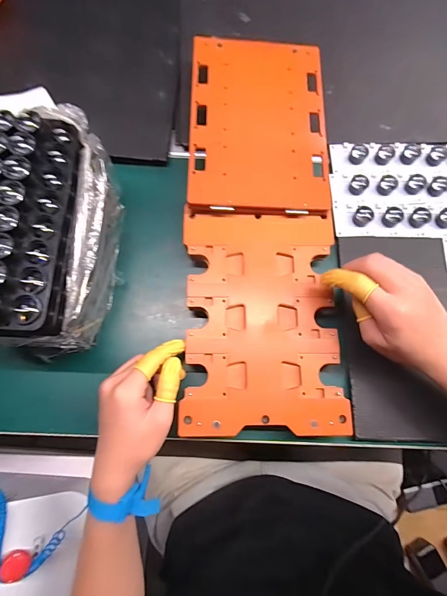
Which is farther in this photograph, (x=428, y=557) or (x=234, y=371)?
(x=428, y=557)

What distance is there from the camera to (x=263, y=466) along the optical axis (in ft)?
1.653

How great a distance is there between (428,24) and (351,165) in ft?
0.956

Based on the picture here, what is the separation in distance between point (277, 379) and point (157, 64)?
0.447 metres

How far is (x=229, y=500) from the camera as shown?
43.2 centimetres

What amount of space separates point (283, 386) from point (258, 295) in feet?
0.322

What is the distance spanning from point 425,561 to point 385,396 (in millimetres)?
692

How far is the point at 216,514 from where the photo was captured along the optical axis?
425 millimetres

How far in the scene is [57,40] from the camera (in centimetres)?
45.0

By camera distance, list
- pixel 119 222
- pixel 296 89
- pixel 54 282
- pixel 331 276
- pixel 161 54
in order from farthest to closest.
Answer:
pixel 161 54 > pixel 296 89 > pixel 119 222 > pixel 331 276 > pixel 54 282

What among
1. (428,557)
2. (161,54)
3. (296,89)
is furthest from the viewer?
(428,557)

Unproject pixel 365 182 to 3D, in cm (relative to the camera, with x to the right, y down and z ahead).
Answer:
(17.6, -14.3, 39.6)

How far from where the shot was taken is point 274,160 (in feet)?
1.214

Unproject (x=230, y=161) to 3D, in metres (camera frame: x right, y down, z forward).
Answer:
(0.008, -0.155, 0.365)

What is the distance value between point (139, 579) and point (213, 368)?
246 millimetres

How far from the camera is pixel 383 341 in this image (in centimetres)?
29.6

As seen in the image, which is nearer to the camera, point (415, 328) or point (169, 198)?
point (415, 328)

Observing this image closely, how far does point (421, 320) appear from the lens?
0.933 feet

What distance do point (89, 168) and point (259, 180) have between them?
17.9cm

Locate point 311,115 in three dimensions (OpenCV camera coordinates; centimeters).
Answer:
(10.6, -22.0, 38.8)

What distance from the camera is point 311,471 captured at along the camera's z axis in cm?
48.5

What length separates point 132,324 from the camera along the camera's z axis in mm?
370
